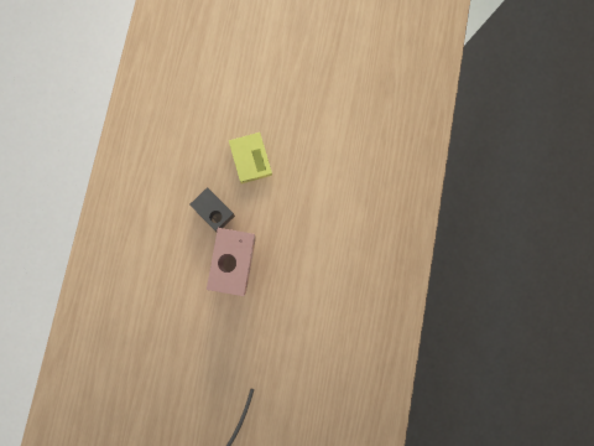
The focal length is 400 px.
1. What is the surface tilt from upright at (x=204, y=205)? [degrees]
89 degrees
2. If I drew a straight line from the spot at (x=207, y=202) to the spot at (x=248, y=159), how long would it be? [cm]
10.2 centimetres
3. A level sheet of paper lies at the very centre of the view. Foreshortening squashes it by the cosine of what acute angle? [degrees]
8 degrees
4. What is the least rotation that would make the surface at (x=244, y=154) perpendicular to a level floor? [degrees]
90 degrees
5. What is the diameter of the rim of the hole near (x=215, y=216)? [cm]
2.0 centimetres
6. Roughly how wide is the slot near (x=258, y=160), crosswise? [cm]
1.5 centimetres
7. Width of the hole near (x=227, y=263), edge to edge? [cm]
2.8 centimetres
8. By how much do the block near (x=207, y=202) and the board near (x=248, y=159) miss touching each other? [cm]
4.5 centimetres
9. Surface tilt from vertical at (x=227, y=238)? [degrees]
90 degrees
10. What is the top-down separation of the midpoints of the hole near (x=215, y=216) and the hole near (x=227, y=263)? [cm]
7.8 centimetres
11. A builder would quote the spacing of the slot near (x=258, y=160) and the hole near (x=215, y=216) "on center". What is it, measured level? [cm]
11.9 centimetres
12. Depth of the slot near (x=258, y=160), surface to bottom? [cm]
1.5 centimetres
